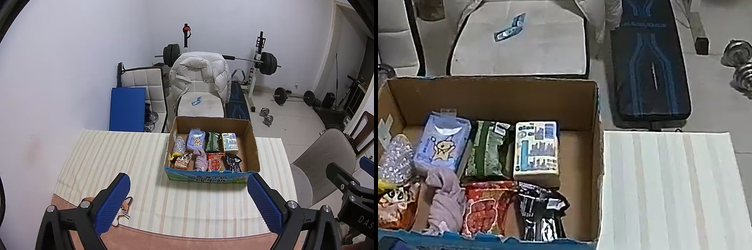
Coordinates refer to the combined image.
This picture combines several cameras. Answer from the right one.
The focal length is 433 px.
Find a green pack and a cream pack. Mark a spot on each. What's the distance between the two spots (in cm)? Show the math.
Green pack: at (488, 150), depth ≈ 57.6 cm
Cream pack: at (537, 150), depth ≈ 56.4 cm
Gap in the image plane ≈ 6.9 cm
Depth gap = 57.6 − 56.4 = 1.2 cm
Straight-line distance = √(gap in the image plane² + depth gap²) = √(6.9² + 1.2²) = 7.0 cm
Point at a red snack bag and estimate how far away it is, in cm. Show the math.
Position in the image: (488, 208)
Opposite edges: (466, 207), (513, 207)
Apparent size = 513 − 466 = 47 px
Real size ≈ 6.1 cm
Depth = focal length × real size / apparent size = 433 × 6.1 / 47 = 56.2 cm
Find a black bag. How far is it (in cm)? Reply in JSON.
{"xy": [541, 208], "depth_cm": 53.2}
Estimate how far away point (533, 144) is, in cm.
56.9
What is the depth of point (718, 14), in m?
2.138
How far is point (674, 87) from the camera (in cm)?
158.9
